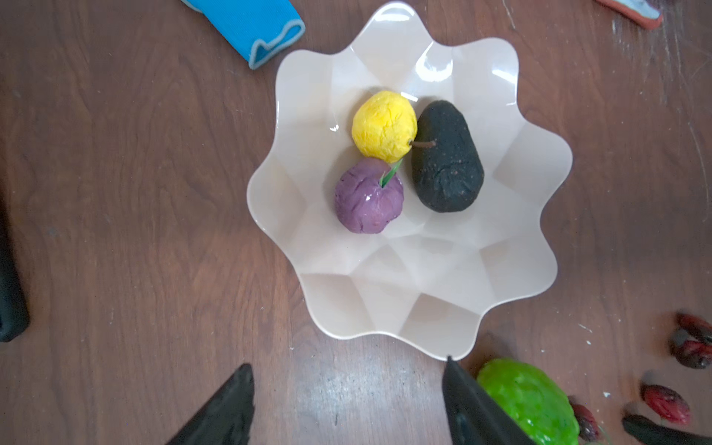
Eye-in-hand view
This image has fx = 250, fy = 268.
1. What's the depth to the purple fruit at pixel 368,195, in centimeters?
Depth: 19.7 centimeters.
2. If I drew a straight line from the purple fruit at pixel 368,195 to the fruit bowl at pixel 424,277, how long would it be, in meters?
It's about 0.087 meters.
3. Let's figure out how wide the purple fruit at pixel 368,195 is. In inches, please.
I'd say 2.3 inches.
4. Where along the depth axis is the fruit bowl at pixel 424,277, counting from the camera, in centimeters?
The fruit bowl at pixel 424,277 sits about 22.4 centimeters away.
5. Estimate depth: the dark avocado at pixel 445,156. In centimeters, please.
That's 20.5 centimeters.
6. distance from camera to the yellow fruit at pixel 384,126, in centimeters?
The yellow fruit at pixel 384,126 sits about 20.4 centimeters away.
